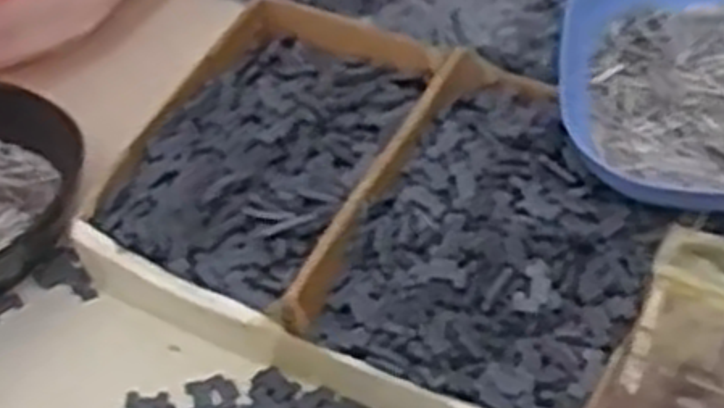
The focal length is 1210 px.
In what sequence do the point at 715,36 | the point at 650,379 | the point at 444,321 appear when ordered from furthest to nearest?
1. the point at 715,36
2. the point at 444,321
3. the point at 650,379

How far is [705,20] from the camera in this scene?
0.55m

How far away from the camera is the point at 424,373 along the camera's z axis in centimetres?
46.5

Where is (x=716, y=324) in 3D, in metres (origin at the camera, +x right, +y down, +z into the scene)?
(0.126, 0.043, 0.423)

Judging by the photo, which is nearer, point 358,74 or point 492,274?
point 492,274

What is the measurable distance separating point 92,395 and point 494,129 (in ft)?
0.69

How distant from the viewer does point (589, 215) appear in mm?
501

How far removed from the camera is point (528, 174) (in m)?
0.51

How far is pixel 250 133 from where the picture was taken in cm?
56.6

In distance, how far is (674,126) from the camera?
20.36 inches

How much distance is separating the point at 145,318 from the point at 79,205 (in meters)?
0.06

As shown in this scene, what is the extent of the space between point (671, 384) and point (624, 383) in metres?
0.02

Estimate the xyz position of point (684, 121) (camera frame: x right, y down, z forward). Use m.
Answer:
(0.139, -0.035, 0.517)

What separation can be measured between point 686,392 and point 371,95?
22.4cm

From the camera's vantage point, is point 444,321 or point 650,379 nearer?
point 650,379

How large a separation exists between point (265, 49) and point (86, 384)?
184 millimetres

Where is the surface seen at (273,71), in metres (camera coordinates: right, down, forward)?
(-0.043, -0.063, 0.588)

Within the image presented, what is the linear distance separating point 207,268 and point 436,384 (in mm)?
118

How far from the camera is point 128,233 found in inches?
20.64

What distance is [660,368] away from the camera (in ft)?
1.40

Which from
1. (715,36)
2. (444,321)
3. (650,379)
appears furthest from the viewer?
(715,36)

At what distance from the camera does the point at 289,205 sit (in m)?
0.54

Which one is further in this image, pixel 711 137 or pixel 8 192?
pixel 8 192
